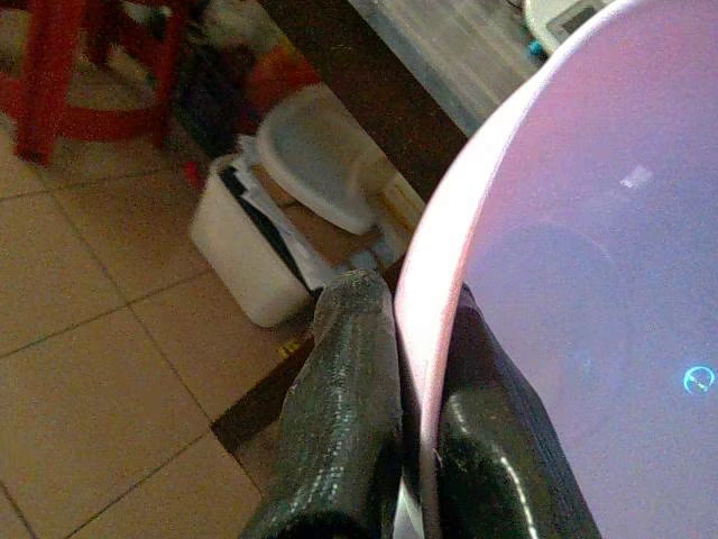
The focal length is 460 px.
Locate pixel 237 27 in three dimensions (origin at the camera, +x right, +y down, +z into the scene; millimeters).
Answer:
(-281, -542, 1029)

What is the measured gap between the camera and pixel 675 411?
5.54 inches

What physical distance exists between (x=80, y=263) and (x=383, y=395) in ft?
3.19

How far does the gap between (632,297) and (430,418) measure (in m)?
0.11

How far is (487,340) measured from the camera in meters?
0.07

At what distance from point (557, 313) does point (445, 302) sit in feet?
0.27

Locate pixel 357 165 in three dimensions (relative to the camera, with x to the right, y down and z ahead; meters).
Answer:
(-0.005, -0.213, 0.978)

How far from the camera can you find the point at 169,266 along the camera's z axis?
95.7 cm

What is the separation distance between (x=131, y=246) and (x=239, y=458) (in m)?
0.48

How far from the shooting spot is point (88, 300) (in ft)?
2.74

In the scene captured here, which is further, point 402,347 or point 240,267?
point 240,267

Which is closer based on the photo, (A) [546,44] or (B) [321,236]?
(A) [546,44]

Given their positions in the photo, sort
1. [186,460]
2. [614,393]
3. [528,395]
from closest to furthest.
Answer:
1. [528,395]
2. [614,393]
3. [186,460]

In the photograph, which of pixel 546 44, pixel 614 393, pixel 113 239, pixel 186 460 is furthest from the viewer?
pixel 113 239

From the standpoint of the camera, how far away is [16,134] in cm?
87.1

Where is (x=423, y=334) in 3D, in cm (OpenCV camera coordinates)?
(0.9, 1.0, 6.7)

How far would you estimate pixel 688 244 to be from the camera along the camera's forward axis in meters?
0.14

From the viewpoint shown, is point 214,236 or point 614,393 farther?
point 214,236

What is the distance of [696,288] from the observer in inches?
5.46

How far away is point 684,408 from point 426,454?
0.402ft

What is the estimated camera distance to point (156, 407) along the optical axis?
796 millimetres

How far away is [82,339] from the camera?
31.31 inches

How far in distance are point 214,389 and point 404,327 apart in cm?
87.0
